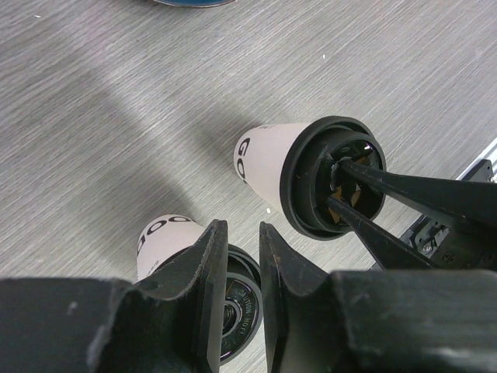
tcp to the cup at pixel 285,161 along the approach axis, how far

roughly 2.4 inches

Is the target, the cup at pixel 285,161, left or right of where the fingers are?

right

